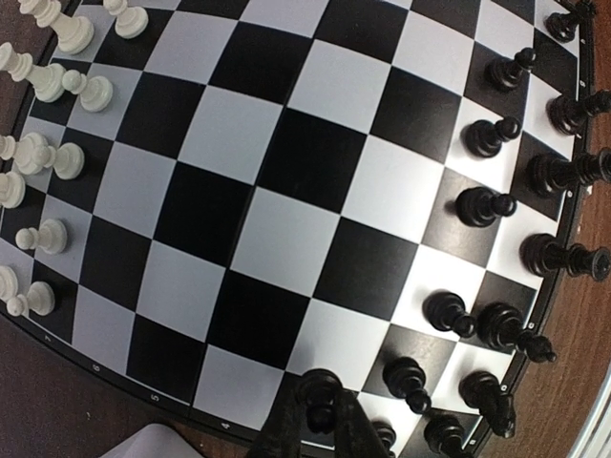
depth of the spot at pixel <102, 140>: 11 centimeters
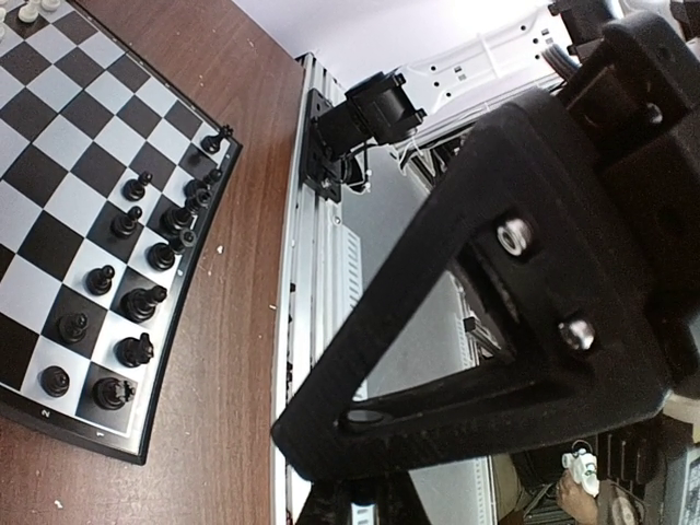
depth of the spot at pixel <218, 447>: 22 centimeters
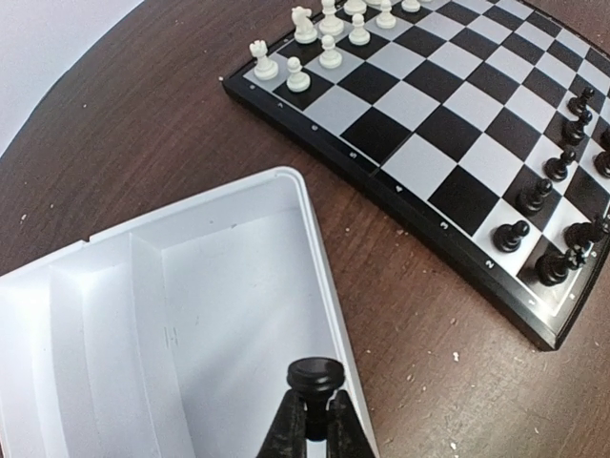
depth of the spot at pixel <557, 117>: 17 centimeters
